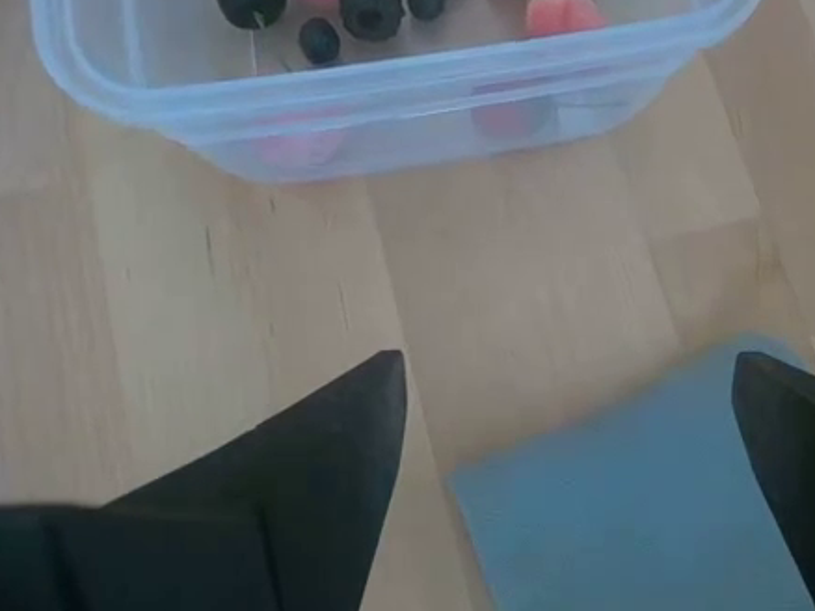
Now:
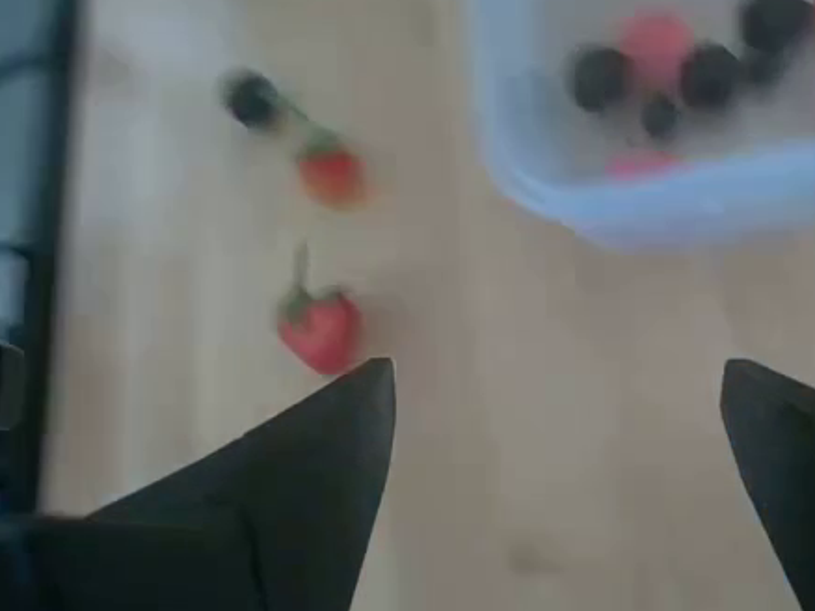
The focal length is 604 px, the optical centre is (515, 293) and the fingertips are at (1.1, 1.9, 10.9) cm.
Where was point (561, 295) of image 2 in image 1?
[201, 232]
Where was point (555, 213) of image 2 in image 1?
[145, 121]
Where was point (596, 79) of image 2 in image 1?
out of view
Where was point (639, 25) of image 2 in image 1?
out of view
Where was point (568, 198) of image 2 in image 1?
[160, 104]
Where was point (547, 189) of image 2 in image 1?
[130, 92]
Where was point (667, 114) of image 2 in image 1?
[326, 40]
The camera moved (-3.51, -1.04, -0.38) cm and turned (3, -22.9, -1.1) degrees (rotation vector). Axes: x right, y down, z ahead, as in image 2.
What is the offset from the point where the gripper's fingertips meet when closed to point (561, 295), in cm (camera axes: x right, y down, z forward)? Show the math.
Match in image 1: (201, 232)
Lens distortion: small
With the camera's turn undone = (201, 232) rotated by (-3, 22.9, 1.1) degrees = (468, 266)
Parallax in x = 468 − 561 = -93 px
Pixels from centre = 468 − 515 = -47 px
Depth = (focal length × move right − pixels from centre × move ahead) / parallax = (604 × (-3.51) − (-47) × (-0.38)) / (-93) = (-2120.04 − 17.86) / (-93) = -2137.9 / (-93) = 23.0 cm
Right of the camera = (x − centre x) × depth / focal length = (561 − 515) × 23.0 / 604 = 1.8 cm
Down from the camera = (y − centre y) × depth / focal length = (295 − 293) × 23.0 / 604 = 0.1 cm
Offset = (right, down, depth) − fingertips = (1.8, 0.1, 23.0) − (1.1, 1.9, 10.9) = (0.7, -1.8, 12.1) cm
Between the fingers? no
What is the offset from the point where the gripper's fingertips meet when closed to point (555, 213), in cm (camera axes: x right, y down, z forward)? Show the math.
Match in image 1: (145, 121)
Lens distortion: small
With the camera's turn undone = (145, 121) rotated by (-3, 22.9, 1.1) degrees = (429, 172)
Parallax in x = 429 − 555 = -126 px
Pixels from centre = 429 − 515 = -86 px
Depth = (focal length × move right − pixels from centre × move ahead) / parallax = (604 × (-3.51) − (-86) × (-0.38)) / (-126) = (-2120.04 − 32.68) / (-126) = -2152.72 / (-126) = 17.1 cm
Right of the camera = (x − centre x) × depth / focal length = (555 − 515) × 17.1 / 604 = 1.1 cm
Down from the camera = (y − centre y) × depth / focal length = (213 − 293) × 17.1 / 604 = -2.3 cm
Offset = (right, down, depth) − fingertips = (1.1, -2.3, 17.1) − (1.1, 1.9, 10.9) = (0.0, -4.2, 6.2) cm
Between the fingers? no
